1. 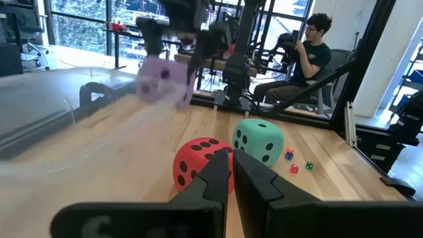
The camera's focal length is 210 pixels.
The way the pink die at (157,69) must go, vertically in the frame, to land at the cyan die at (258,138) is down.
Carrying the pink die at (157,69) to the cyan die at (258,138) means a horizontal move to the right in the frame.
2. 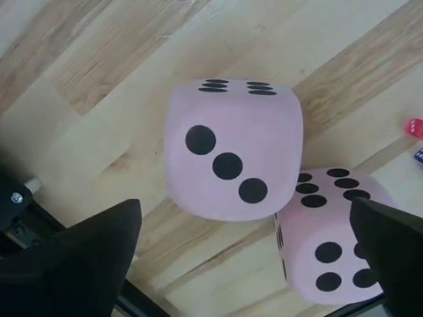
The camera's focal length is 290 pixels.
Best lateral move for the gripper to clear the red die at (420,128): left.
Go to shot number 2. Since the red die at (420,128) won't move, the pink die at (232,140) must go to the right in the image to meet it.
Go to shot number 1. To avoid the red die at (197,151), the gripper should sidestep right.
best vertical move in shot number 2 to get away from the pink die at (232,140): down
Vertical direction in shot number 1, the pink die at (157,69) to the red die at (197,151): down.
